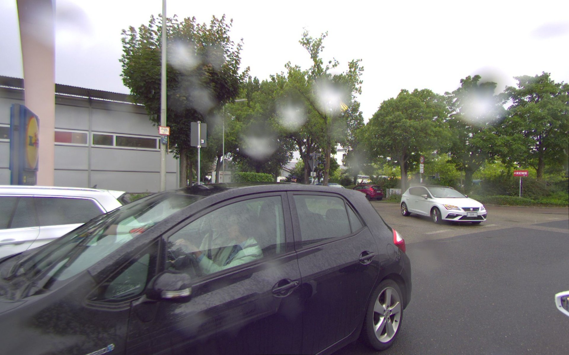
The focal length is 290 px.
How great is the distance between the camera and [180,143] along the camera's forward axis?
9440 mm

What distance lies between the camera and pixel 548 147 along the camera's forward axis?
23252 millimetres

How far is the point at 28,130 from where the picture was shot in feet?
22.7

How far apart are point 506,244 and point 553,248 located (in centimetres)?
90

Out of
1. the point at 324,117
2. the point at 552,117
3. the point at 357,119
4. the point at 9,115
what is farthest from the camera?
the point at 357,119

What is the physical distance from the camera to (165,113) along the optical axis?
876 cm

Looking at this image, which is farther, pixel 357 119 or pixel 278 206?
pixel 357 119

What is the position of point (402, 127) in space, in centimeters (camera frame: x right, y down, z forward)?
(854, -372, 2145)

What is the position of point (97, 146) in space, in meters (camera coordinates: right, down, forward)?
(-8.58, -1.45, 13.22)

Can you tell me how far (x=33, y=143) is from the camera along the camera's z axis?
8.52 m

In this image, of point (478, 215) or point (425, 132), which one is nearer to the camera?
point (478, 215)

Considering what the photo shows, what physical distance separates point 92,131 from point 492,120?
2677 centimetres

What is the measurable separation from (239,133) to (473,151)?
70.4 feet

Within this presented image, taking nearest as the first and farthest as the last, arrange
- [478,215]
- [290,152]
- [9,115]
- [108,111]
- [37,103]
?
[9,115] → [37,103] → [478,215] → [108,111] → [290,152]

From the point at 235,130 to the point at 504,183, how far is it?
2435cm

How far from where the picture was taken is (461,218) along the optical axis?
36.0 feet

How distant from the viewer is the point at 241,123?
3198 cm

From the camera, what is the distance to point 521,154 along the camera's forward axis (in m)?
24.7

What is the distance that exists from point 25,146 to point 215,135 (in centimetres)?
2336

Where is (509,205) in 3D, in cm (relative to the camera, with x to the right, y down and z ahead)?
(1537, 168, 2013)

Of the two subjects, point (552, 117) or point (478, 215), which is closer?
point (478, 215)

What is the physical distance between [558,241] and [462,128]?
17.9m

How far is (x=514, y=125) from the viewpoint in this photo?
24371mm
